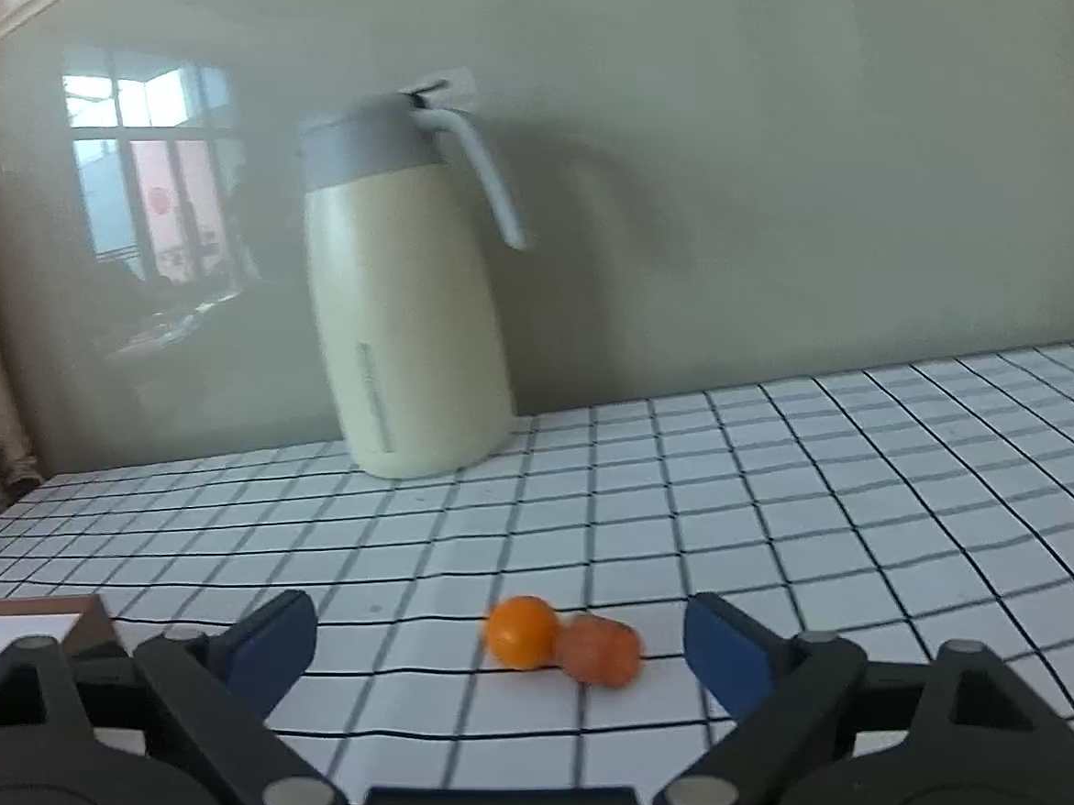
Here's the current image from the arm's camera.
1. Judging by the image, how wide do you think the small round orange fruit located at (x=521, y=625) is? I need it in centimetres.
~3.0 centimetres.
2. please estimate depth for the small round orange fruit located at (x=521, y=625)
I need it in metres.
~0.268 metres.
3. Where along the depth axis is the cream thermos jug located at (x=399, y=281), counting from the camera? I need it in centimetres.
~44.4 centimetres.
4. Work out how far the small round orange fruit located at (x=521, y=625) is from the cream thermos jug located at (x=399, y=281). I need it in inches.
~10.3 inches.
